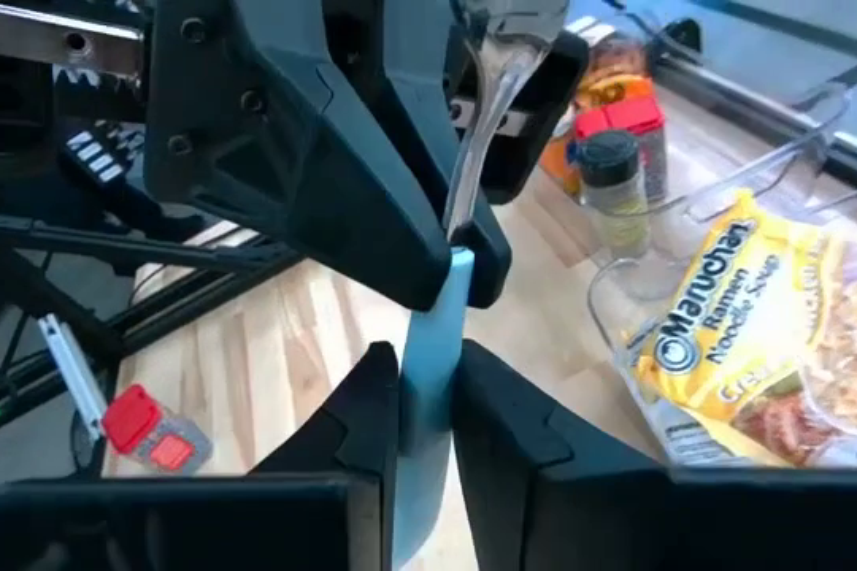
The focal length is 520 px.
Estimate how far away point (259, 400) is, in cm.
51.3
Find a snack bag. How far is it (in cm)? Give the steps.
Pixel: (768, 349)
Endpoints: (743, 455), (815, 227)
Span in the image = √((815 - 743)² + (455 - 227)²) = 239 px
Physical span ≈ 12.8 cm
Depth = focal length × physical span / span in the image = 520 × 12.8 / 239 = 27.8 cm
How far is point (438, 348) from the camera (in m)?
0.09
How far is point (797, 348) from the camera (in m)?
0.25
